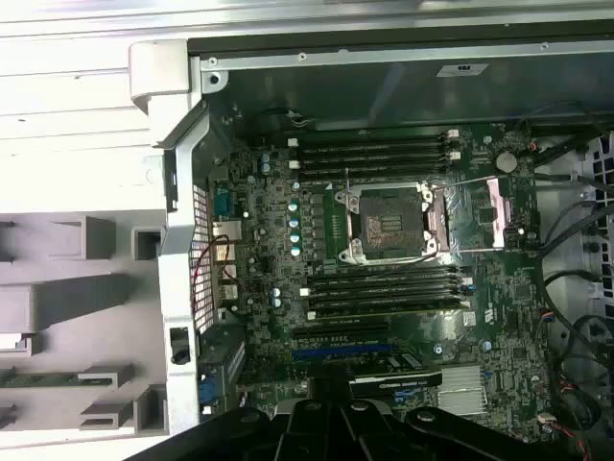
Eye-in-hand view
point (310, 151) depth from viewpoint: 35.7cm.
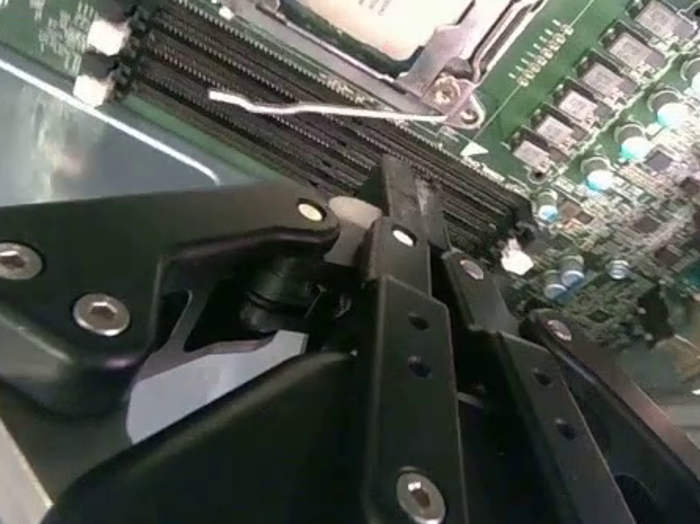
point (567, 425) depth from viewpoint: 8.6cm.
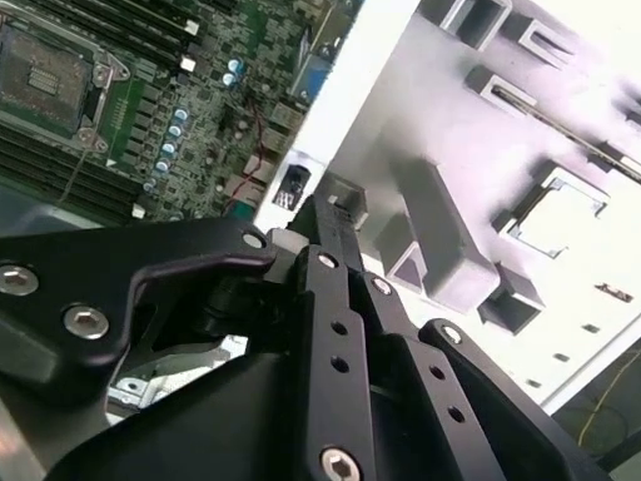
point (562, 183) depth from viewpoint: 36.8cm.
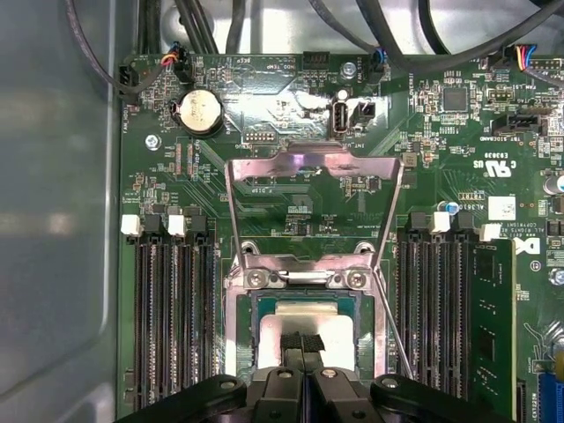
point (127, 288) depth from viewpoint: 16.6cm.
